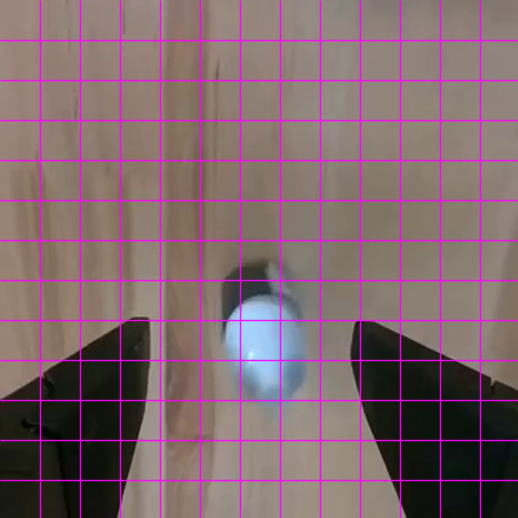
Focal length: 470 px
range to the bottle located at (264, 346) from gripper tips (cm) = 0.8
